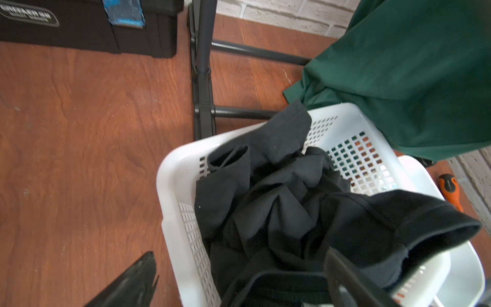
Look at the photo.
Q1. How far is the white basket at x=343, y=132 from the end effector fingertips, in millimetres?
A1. 311

